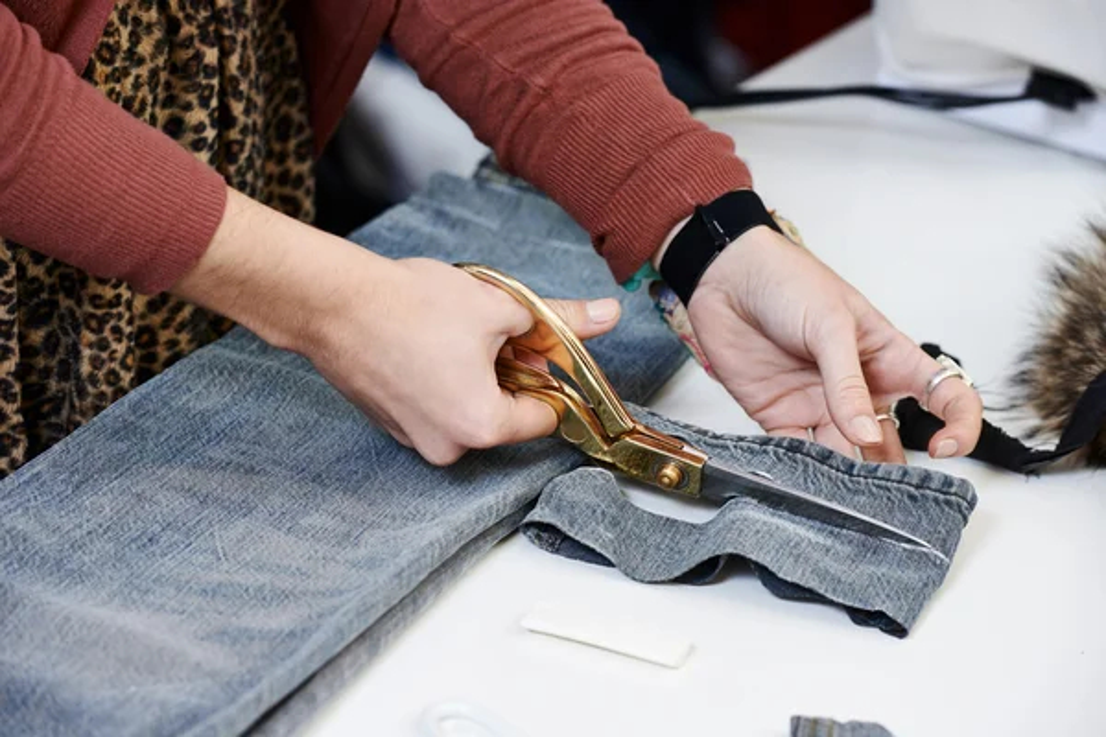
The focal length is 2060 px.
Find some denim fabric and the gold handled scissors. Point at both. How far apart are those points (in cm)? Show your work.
Denim fabric: at (771, 531), depth: about 79.9 cm
Gold handled scissors: at (638, 441), depth: about 83.5 cm
Difference across the image: about 6.0 cm
Depth difference = 83.5 - 79.9 = 3.6 cm
Distance = sqrt(difference across the image^2 + depth difference^2) = sqrt(6.0^2 + 3.6^2) = 7.0 cm
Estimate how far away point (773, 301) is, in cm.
89.0
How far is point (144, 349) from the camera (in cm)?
95.5
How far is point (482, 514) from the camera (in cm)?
81.2
